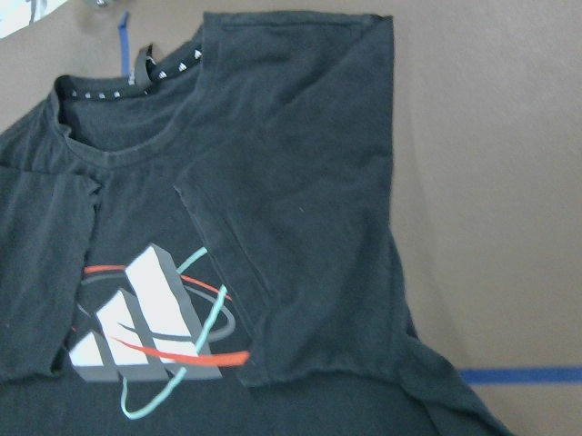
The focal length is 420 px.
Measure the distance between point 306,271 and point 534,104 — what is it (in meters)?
0.181

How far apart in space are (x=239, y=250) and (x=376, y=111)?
14.6 cm

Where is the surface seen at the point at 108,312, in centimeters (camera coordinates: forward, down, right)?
(37.7, 8.6, -16.5)

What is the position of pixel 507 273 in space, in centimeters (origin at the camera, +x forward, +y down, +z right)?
(25.6, 3.5, 13.1)

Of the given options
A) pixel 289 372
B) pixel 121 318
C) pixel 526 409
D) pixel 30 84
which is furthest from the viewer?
pixel 30 84

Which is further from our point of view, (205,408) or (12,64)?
(12,64)

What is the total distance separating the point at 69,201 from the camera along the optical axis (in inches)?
16.50

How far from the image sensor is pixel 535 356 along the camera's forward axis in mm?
244

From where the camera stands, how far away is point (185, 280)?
1.145 feet

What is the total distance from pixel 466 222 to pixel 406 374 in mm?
102

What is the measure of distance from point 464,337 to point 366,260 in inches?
2.97

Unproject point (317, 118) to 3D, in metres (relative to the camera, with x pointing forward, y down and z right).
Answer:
(0.320, -0.075, 0.020)

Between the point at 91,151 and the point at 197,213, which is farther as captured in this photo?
the point at 91,151

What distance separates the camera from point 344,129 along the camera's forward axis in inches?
12.17

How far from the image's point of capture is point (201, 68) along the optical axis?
0.368 m

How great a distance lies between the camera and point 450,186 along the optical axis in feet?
0.906

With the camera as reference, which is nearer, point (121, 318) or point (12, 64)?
point (121, 318)

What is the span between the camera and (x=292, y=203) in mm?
314

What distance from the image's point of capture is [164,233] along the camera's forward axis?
1.199ft

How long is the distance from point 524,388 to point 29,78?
1.820 feet

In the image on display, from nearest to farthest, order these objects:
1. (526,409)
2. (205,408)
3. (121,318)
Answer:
(526,409) < (205,408) < (121,318)

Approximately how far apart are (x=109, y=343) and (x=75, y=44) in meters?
0.316

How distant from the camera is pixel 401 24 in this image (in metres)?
0.308
